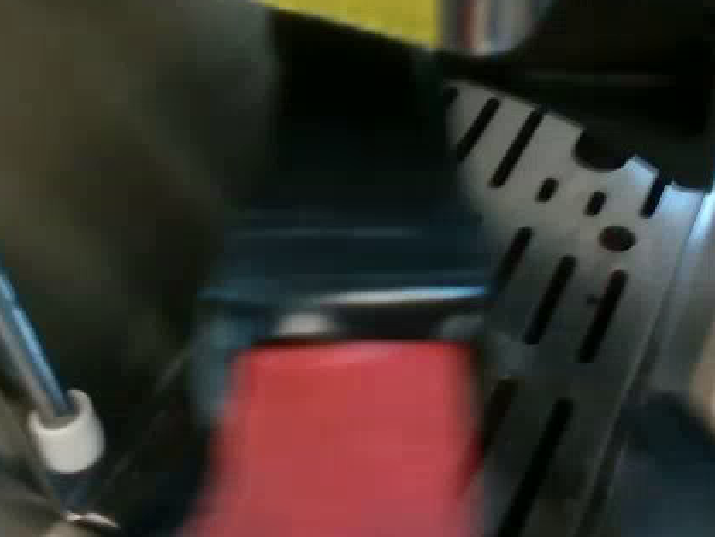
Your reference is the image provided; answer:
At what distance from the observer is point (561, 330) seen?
0.282m

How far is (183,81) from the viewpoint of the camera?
9.48 inches

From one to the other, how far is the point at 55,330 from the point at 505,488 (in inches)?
4.31

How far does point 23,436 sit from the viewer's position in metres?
0.227

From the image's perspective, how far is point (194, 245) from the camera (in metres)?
0.267

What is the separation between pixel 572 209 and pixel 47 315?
16.2 centimetres

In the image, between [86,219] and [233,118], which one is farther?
[233,118]

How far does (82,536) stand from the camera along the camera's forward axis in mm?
247

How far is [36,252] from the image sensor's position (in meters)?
0.211

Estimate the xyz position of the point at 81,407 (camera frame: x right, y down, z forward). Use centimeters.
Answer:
(-5.9, 3.0, 22.8)

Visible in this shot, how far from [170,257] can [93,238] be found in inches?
1.30

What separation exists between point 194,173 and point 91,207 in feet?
0.128

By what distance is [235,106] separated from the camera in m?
0.266

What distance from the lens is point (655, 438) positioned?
102mm

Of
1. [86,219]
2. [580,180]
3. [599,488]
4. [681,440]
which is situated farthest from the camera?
[580,180]

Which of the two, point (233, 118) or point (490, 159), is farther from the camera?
point (490, 159)

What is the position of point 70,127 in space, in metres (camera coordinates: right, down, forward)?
(-0.056, -0.028, 0.209)

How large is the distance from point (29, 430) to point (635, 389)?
0.148 metres

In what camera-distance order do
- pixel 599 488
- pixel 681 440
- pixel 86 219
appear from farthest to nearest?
pixel 599 488 > pixel 86 219 > pixel 681 440

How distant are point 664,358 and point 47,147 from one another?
16.6cm

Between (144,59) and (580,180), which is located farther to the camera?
(580,180)

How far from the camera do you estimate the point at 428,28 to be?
0.299 ft

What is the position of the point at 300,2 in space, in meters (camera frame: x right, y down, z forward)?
(-0.005, -0.025, 0.096)
